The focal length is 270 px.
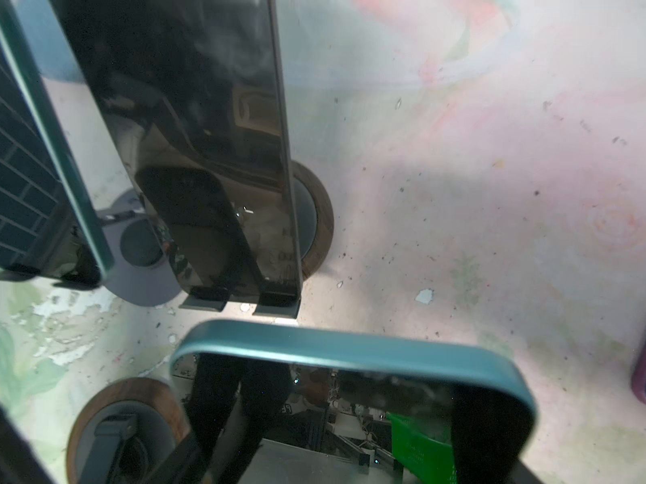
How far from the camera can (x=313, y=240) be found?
191mm

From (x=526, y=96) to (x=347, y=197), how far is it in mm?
152

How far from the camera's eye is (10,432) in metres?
0.09

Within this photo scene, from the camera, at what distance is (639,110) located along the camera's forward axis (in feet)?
0.63

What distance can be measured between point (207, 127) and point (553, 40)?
262 millimetres

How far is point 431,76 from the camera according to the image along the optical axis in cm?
21.0

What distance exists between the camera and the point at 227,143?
0.10 metres

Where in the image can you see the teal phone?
[352,363]

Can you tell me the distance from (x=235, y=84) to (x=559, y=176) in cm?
22.2

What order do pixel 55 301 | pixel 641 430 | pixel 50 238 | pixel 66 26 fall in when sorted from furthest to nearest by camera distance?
pixel 55 301, pixel 641 430, pixel 50 238, pixel 66 26

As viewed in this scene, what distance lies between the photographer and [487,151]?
0.651 feet

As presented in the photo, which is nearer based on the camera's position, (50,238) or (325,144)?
(50,238)

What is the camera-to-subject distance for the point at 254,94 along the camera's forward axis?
93 mm

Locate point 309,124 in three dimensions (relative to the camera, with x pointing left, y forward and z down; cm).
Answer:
(1.0, 21.3, -8.4)

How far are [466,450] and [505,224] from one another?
0.565ft

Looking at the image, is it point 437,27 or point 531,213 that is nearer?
point 531,213

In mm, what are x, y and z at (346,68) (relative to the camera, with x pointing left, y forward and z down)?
(-19, 216, -126)

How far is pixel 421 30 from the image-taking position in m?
0.21
